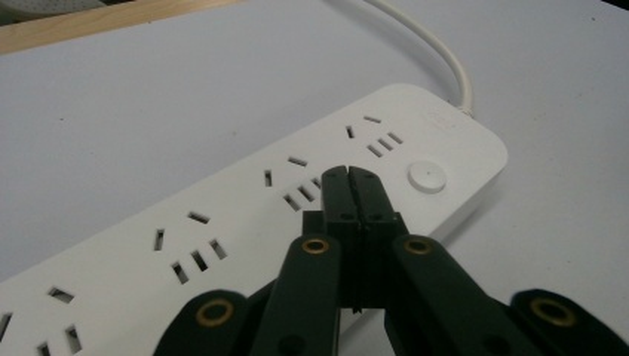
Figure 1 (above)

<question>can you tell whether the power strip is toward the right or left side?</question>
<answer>left</answer>
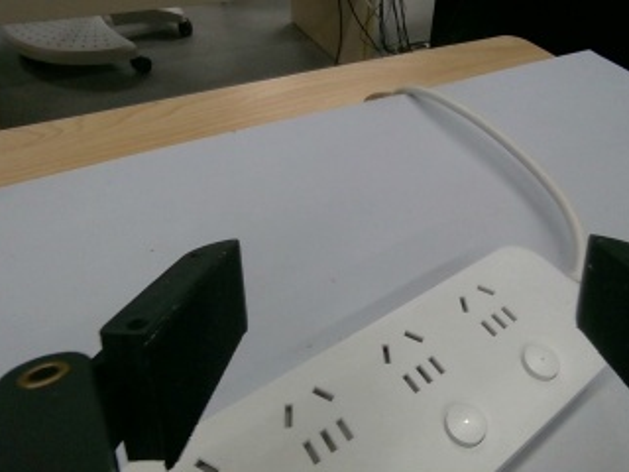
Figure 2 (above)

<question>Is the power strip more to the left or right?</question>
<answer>right</answer>
